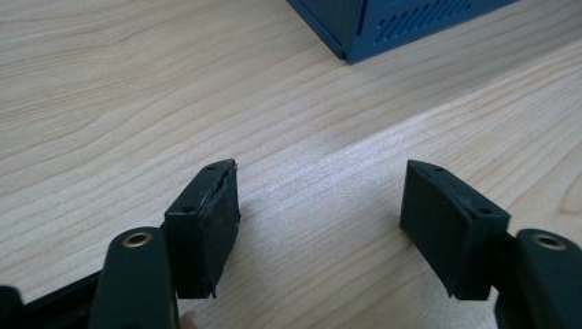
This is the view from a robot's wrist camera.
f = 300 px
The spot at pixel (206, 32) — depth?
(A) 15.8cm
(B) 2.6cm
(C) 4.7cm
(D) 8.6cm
A
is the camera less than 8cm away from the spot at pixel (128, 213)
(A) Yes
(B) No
B
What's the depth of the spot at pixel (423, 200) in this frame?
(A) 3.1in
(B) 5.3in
A
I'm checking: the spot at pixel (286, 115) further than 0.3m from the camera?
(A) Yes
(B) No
B
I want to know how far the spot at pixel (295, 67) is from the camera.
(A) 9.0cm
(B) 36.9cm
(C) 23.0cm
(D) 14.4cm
D
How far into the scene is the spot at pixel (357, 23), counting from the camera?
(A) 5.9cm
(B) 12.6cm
B
